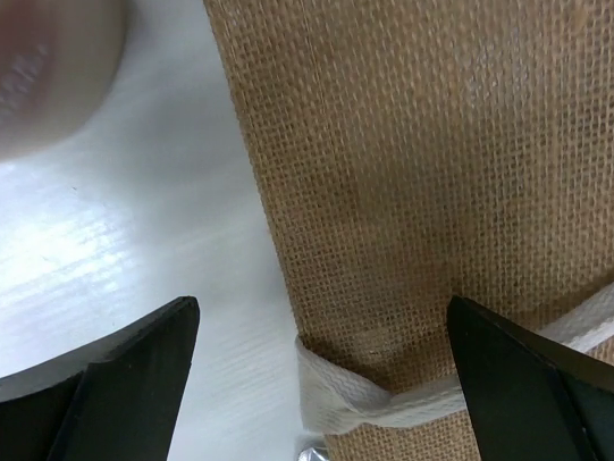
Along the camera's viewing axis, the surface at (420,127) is 132mm out.
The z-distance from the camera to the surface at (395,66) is 128mm.
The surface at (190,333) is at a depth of 144mm.
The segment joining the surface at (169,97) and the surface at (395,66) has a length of 93mm.
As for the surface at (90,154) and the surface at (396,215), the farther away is the surface at (90,154).
